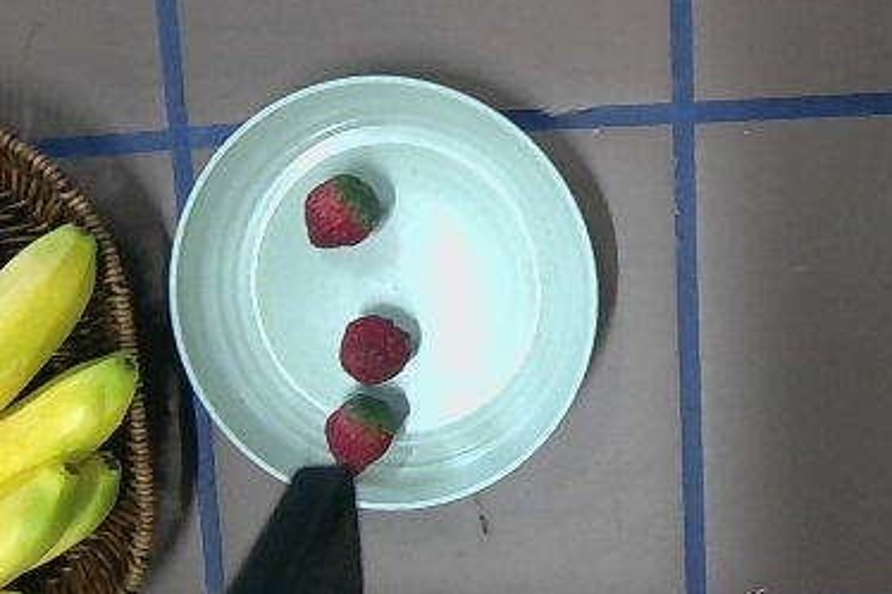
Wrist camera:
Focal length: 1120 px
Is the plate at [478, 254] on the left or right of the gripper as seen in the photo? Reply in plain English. Left for the plate at [478, 254].
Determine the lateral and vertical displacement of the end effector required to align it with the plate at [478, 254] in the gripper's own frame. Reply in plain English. It's 3.2 inches to the left and 2.1 inches down.
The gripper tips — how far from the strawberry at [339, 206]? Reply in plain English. It measures 13.9 inches.
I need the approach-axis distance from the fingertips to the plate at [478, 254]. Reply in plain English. 13.6 inches or so.
